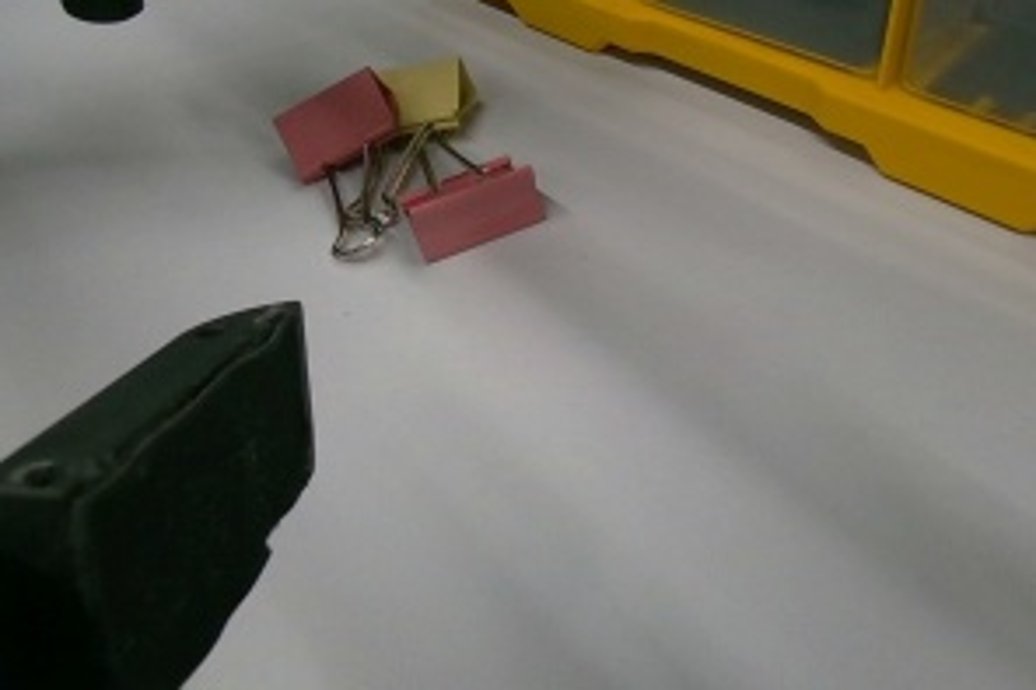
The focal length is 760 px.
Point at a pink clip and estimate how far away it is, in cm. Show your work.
Location: (484, 204)
Edges: (416, 229), (533, 184)
Span in the image = √((533 − 416)² + (229 − 184)²) = 125 px
Real span ≈ 4.0 cm
Distance = focal length × real span / span in the image = 760 × 4.0 / 125 = 24.3 cm
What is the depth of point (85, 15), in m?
0.26
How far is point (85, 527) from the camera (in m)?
0.05
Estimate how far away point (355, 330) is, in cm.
22.7
